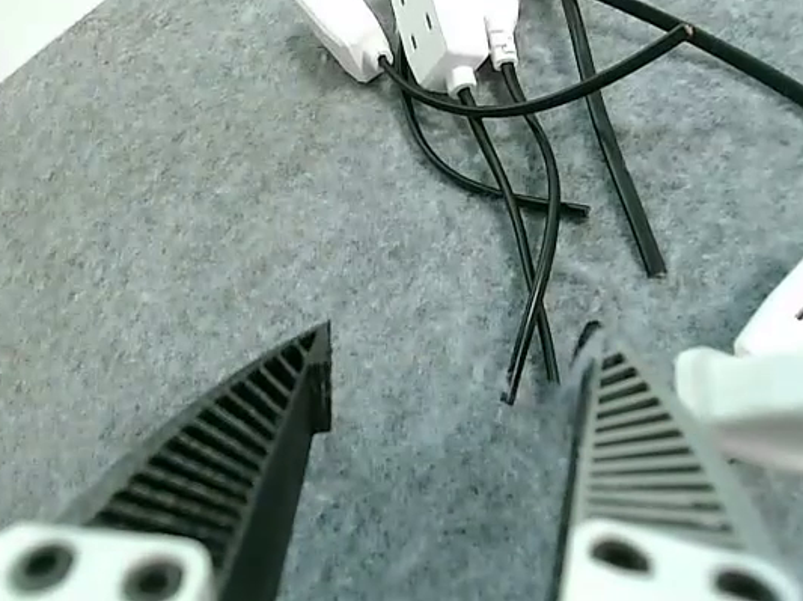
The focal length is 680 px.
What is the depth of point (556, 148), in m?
0.223
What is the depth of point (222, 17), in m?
0.332
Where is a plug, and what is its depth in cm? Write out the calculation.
Pixel: (344, 23)
Edges: (323, 42), (367, 5)
Apparent span = √((367 - 323)² + (42 - 5)²) = 57 px
True span ≈ 2.2 cm
Distance from the camera = focal length · true span / apparent span = 680 · 2.2 / 57 = 26.2 cm
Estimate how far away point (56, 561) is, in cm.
7.3
